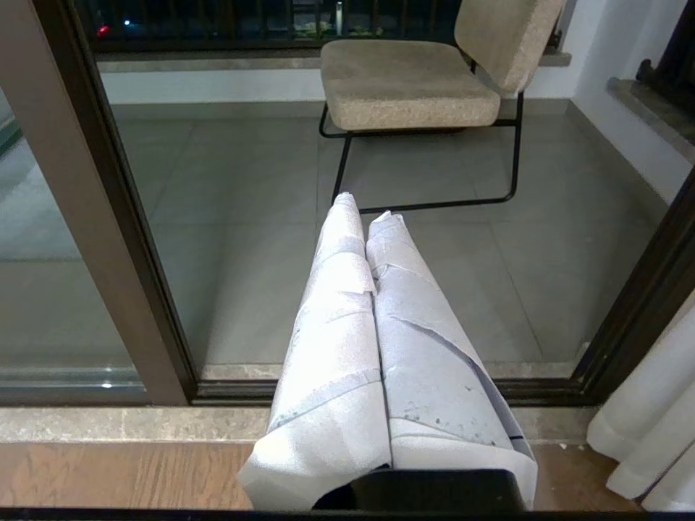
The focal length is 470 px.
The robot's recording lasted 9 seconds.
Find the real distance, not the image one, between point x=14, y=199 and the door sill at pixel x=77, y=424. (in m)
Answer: 1.024 meters
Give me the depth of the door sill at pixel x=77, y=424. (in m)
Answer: 1.012 meters
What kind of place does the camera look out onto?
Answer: It looks through a sliding door onto a tiled balcony or enclosed terrace.
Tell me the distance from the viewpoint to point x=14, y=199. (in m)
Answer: 1.610 meters
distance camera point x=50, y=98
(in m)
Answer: 0.576 meters
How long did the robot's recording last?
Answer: The recording lasted 9 seconds.
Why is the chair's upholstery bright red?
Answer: The chair's upholstery isn't red; it is beige.
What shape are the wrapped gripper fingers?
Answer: Long and tapered
